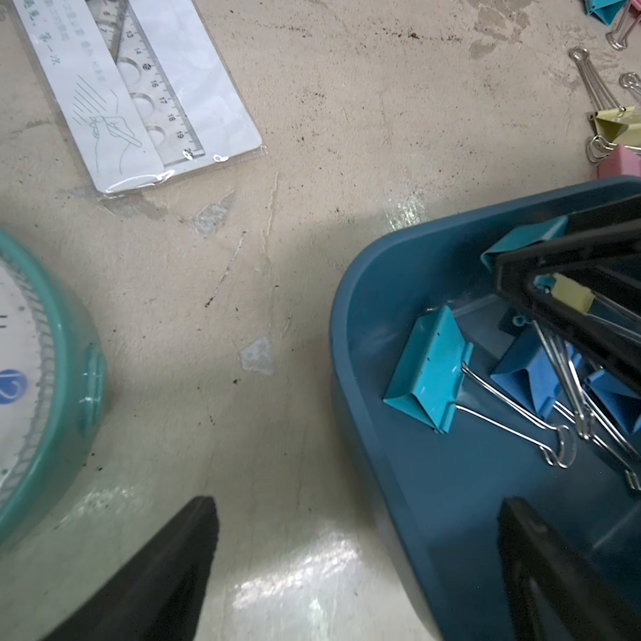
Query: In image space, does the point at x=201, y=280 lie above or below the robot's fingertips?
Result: above
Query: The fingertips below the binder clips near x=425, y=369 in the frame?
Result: yes
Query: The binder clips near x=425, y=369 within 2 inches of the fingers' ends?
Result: no
